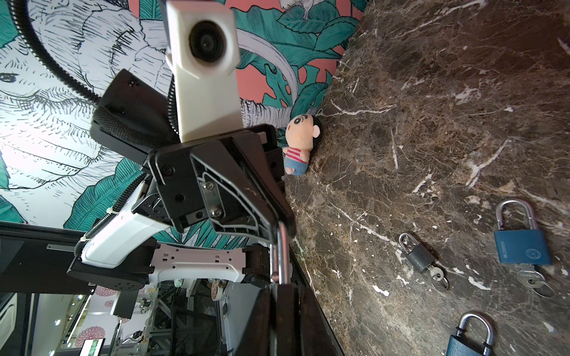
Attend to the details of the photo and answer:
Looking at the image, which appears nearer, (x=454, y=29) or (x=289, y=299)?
(x=289, y=299)

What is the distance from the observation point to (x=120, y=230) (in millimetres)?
282

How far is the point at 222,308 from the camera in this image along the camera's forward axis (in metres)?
0.88

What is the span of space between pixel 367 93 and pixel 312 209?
0.31 m

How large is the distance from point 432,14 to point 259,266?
62.8 centimetres

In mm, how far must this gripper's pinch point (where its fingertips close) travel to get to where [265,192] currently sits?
50

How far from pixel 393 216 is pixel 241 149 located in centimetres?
33.5

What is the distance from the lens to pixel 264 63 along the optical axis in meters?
0.61

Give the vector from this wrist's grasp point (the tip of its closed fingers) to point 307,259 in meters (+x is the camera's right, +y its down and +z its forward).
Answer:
(0.065, 0.134, 0.430)

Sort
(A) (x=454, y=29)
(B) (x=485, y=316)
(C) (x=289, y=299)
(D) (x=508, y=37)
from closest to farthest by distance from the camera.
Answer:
(C) (x=289, y=299) < (B) (x=485, y=316) < (D) (x=508, y=37) < (A) (x=454, y=29)

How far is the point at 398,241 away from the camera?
347 mm

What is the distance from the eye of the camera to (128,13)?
46.1 cm

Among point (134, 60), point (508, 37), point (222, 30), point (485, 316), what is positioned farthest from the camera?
point (134, 60)

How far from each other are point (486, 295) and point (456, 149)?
19.1 cm

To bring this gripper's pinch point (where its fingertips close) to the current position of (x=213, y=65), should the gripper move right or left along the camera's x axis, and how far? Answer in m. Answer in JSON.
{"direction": "left", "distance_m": 0.041}

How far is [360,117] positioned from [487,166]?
10.71 inches

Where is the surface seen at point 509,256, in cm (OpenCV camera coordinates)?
(25.9, 7.6, 22.7)

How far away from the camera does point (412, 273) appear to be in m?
0.32

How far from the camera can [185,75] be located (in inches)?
4.77

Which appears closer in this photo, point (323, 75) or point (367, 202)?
point (367, 202)

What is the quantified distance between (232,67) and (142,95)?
0.368 feet

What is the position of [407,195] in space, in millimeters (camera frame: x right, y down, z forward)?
(220, 18, 352)

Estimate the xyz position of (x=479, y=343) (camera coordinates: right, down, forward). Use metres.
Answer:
(0.236, 0.179, 0.238)

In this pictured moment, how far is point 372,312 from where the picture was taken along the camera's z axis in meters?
0.35

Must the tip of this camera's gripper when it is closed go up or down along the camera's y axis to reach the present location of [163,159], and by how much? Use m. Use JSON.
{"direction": "up", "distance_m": 0.066}

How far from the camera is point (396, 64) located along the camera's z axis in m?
0.44

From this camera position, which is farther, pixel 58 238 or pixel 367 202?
pixel 58 238
